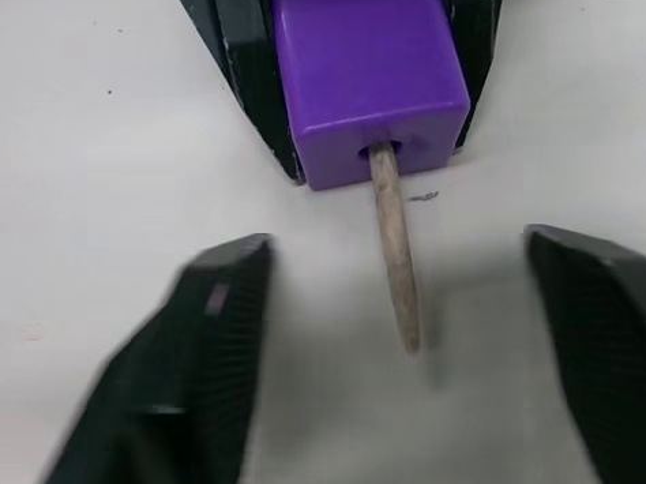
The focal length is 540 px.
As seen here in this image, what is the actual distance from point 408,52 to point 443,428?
0.207 feet

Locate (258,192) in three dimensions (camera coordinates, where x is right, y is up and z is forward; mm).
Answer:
(-13, 10, 105)

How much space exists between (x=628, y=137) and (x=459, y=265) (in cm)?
4.4

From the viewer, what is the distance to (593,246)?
0.088 meters

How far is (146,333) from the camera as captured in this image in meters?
0.074

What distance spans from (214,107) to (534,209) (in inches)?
2.65

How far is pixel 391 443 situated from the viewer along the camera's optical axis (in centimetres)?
9.3

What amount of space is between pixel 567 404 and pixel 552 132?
5.1 centimetres

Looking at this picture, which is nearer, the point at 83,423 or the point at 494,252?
the point at 83,423

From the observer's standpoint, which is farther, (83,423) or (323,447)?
(323,447)

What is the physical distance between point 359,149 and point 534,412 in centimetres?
5.4

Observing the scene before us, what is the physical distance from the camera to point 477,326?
9.6 cm

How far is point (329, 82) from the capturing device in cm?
8.2

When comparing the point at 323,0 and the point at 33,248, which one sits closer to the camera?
the point at 323,0

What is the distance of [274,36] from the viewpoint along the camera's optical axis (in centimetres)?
8.8

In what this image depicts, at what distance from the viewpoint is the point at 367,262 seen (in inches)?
3.96

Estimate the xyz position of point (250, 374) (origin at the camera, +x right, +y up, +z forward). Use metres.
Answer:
(-0.013, -0.023, 0.095)

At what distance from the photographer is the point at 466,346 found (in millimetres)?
95

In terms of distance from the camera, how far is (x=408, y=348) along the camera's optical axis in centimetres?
9.3

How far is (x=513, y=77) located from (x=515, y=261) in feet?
0.127

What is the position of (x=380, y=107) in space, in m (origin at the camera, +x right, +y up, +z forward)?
(0.009, 0.021, 0.081)
